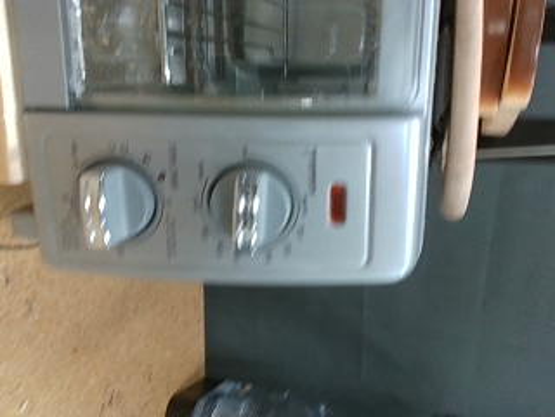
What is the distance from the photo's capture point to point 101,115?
23.3 centimetres

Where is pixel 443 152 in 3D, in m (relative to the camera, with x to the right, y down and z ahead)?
(0.085, -0.029, 0.287)

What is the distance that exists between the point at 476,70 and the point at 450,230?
33.1 centimetres

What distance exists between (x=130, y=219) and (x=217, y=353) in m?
0.472

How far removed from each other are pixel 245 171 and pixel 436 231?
0.375m

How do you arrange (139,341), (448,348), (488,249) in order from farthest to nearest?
(448,348), (488,249), (139,341)

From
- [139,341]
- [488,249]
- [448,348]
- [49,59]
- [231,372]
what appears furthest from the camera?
[231,372]

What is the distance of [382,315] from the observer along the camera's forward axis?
0.599 m

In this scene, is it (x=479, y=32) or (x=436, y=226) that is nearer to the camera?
(x=479, y=32)

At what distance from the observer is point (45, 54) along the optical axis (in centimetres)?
23.5

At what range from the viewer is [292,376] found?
657mm

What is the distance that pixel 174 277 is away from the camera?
24.8 cm

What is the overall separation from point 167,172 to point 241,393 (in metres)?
0.453

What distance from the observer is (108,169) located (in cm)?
22.7

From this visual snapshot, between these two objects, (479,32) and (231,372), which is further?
(231,372)

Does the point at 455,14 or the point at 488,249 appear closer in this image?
the point at 455,14

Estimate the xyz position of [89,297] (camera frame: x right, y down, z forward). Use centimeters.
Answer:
(-15.5, 7.2, 42.2)

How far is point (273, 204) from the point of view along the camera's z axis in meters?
0.227

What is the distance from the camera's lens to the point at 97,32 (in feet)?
0.863

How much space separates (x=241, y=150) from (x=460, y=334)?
44.0 centimetres

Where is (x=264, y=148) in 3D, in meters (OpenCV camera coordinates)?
(-0.009, -0.025, 0.228)

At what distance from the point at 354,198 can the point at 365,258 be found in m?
0.028

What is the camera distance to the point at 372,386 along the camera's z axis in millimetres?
633
